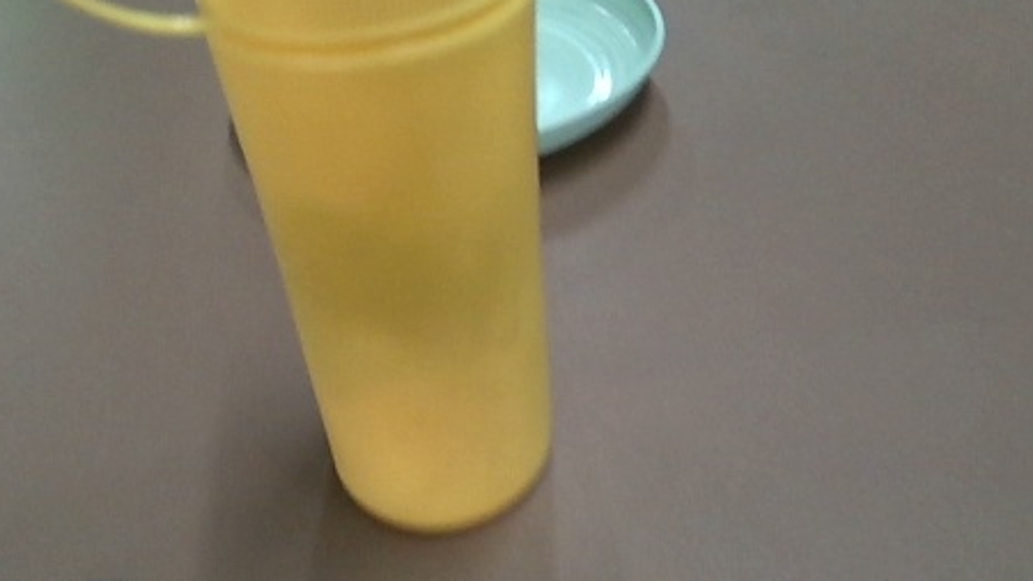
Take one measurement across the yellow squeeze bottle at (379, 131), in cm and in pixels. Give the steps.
Physical size: about 5.5 cm
Endpoints: (249, 166), (533, 90)
Apparent size = sqrt((533 - 249)^2 + (166 - 90)^2) = 294 px
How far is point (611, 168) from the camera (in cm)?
35.8
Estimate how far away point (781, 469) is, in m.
0.242
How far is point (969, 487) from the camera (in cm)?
23.1
